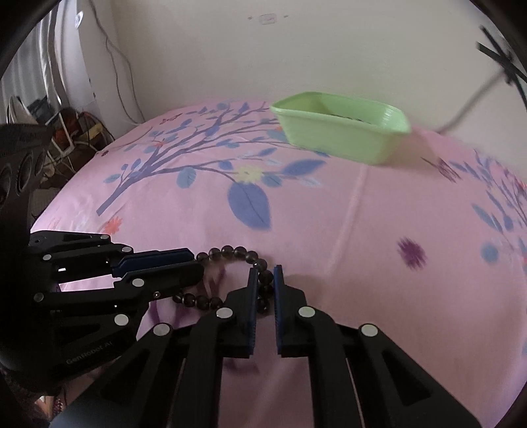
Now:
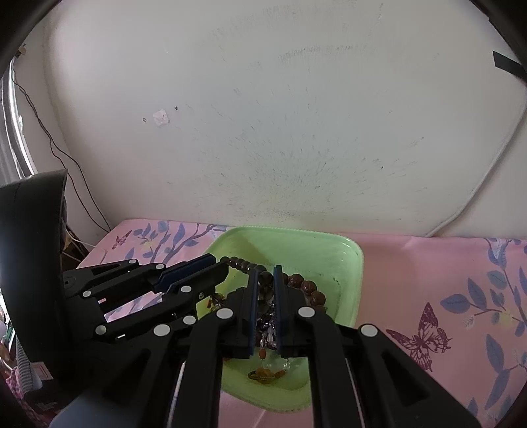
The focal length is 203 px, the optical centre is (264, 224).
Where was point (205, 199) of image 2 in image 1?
[281, 80]
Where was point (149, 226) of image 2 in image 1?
[204, 108]
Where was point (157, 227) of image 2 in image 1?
[216, 107]
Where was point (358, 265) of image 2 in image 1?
[399, 112]
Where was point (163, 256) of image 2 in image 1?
[230, 116]
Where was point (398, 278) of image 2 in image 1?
[418, 143]
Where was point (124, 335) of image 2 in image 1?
on the gripper
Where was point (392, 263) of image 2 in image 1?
[413, 137]
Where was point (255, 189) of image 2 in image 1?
[327, 76]
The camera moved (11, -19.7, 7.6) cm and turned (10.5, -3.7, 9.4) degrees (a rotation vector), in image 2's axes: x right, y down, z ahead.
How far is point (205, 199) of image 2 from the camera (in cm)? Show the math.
In image 1: (281, 80)
Lens distortion: too large to triangulate
Depth by eye: about 31.7 cm
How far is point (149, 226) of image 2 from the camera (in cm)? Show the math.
In image 1: (204, 108)
Lens distortion: too large to triangulate
Depth by eye: about 43.5 cm
